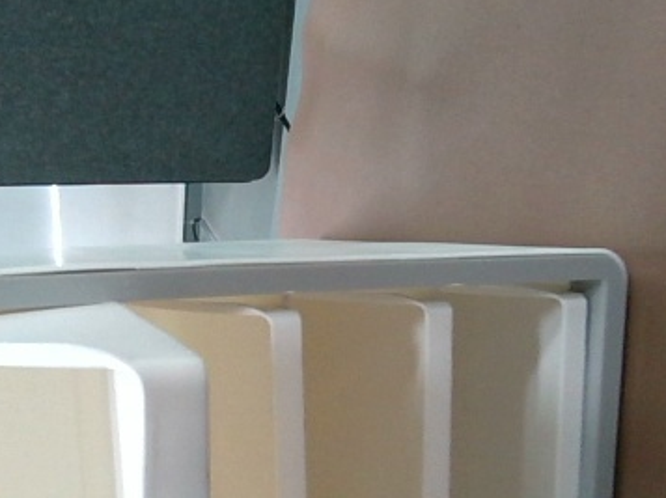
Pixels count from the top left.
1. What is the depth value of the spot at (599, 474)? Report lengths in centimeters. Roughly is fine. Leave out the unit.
33
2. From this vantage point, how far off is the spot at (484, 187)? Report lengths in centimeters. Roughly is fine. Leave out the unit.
42
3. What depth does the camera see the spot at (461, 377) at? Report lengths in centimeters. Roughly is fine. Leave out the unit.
32
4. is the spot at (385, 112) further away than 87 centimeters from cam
Nope.
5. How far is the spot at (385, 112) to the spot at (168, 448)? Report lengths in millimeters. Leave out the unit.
426
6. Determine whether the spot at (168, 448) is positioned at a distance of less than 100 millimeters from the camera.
Nope.
